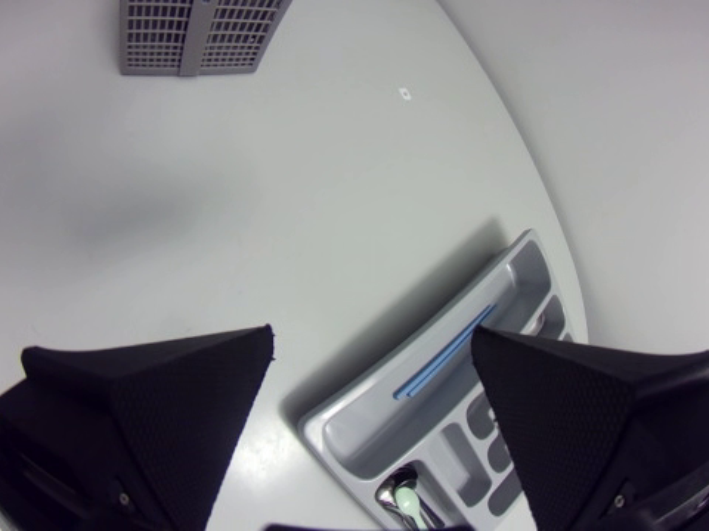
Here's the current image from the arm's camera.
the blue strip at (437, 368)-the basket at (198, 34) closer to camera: basket
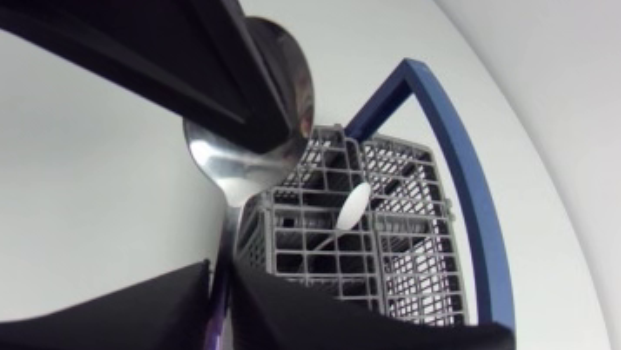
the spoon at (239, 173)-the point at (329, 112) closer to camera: spoon at (239, 173)
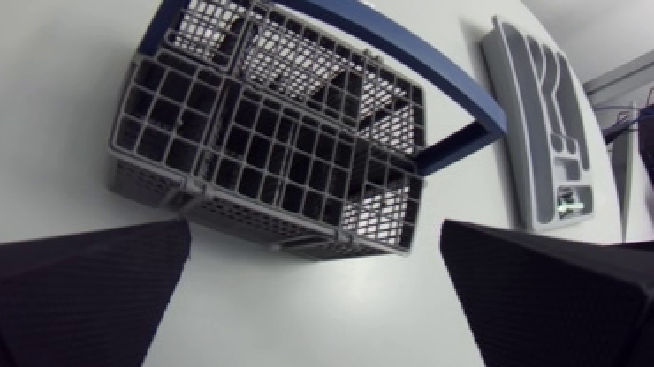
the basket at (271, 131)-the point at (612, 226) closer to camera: basket at (271, 131)
